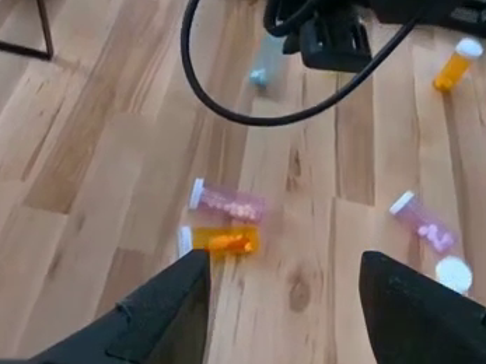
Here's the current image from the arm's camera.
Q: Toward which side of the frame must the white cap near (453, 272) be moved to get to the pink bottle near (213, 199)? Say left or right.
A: left
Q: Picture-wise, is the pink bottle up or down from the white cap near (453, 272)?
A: up
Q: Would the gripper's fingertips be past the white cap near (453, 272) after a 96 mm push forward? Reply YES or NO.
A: NO
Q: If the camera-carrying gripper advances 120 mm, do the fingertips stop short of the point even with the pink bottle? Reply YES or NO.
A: YES
